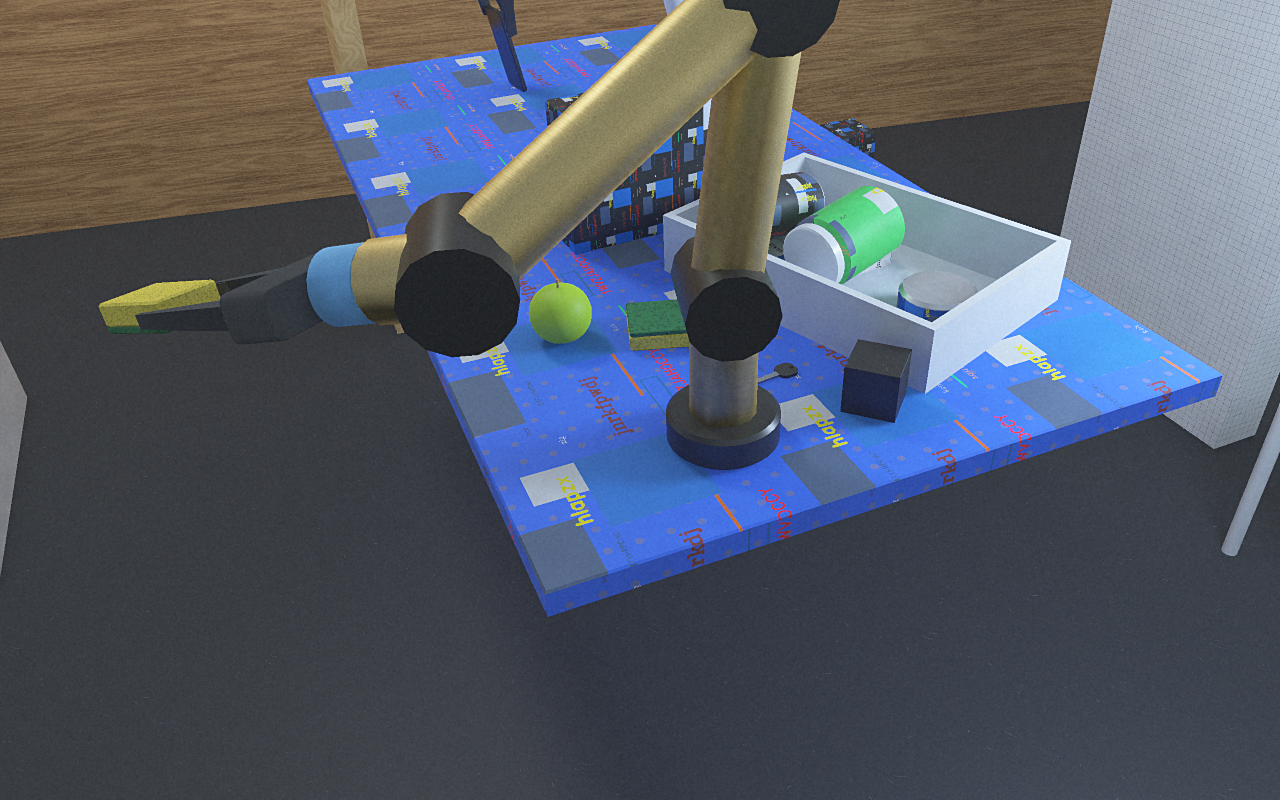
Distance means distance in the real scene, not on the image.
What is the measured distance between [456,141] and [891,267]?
77.1 centimetres

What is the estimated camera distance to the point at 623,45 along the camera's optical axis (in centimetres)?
202.9

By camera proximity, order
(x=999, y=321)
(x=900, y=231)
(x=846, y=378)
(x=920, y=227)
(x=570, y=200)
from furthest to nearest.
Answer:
(x=920, y=227) → (x=900, y=231) → (x=999, y=321) → (x=846, y=378) → (x=570, y=200)

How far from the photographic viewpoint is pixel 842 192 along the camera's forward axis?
1317mm

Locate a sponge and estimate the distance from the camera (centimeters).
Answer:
[154,301], 79.4 centimeters

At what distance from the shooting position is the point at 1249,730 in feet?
5.40

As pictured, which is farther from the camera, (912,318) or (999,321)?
(999,321)

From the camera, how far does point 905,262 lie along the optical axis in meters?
1.24

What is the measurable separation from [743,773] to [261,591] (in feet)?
3.30

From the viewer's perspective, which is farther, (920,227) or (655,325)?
(920,227)

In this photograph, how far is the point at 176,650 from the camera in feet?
6.15

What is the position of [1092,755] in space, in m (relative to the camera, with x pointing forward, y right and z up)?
(1.620, 0.724, -0.569)

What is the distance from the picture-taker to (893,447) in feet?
3.13

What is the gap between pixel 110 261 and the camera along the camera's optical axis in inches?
125.58

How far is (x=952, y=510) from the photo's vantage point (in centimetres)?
210.0

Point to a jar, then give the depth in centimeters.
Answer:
(847, 235), 111.0 centimeters

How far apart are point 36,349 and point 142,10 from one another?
1.10 meters

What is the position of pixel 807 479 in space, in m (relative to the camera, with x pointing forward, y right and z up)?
(0.922, 0.152, -0.072)

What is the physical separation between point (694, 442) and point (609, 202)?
0.47m
